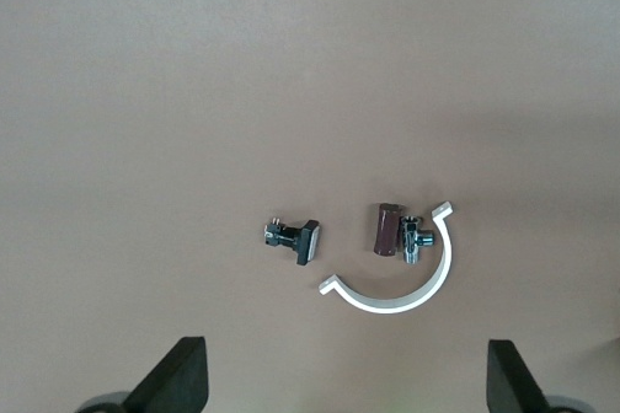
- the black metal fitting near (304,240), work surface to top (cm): 3
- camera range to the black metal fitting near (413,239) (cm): 59
